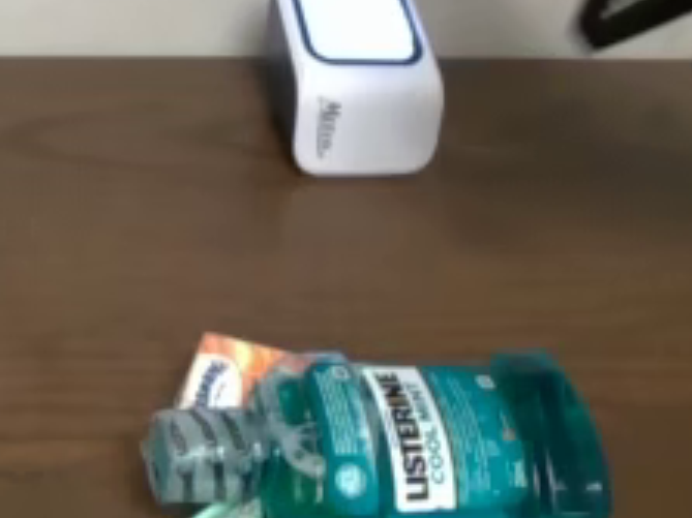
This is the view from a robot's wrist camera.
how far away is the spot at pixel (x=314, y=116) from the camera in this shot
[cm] 55.3
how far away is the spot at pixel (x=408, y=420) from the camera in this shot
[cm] 37.4
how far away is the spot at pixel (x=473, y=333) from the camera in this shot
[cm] 49.8
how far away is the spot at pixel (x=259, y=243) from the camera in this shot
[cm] 52.5
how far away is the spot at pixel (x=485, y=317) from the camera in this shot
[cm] 50.8
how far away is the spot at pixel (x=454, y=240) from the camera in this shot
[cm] 55.8
